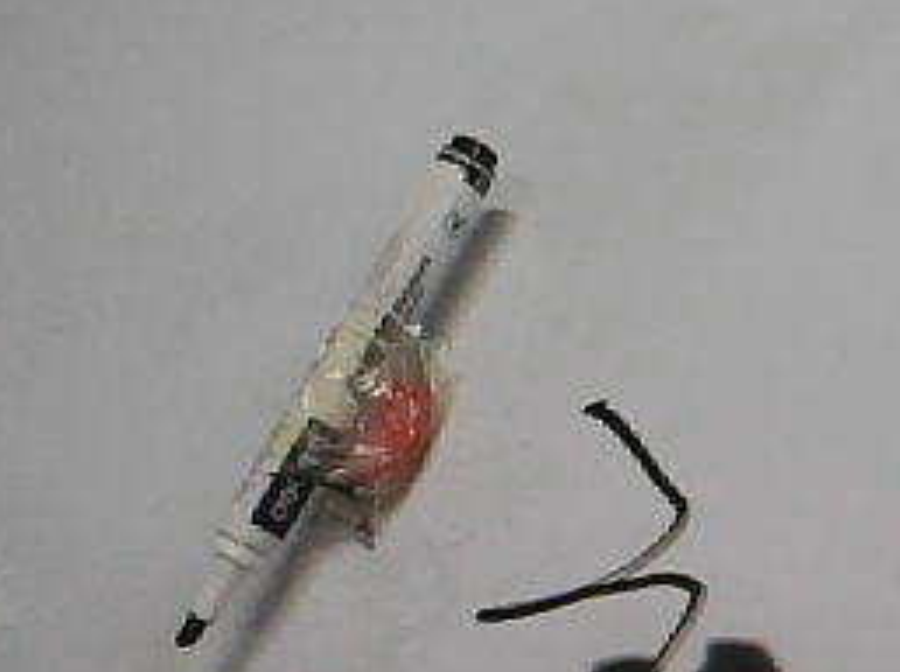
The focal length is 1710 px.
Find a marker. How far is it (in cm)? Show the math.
Location: (309, 435)
Edges: (185, 644), (483, 145)
Size in pixels = √((483 - 185)² + (644 - 145)²) = 581 px
True size ≈ 14.2 cm
Depth = focal length · true size / size in pixels = 1710 · 14.2 / 581 = 41.8 cm
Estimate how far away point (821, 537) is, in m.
0.342
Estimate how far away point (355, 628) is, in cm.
39.9
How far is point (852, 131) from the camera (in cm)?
39.0
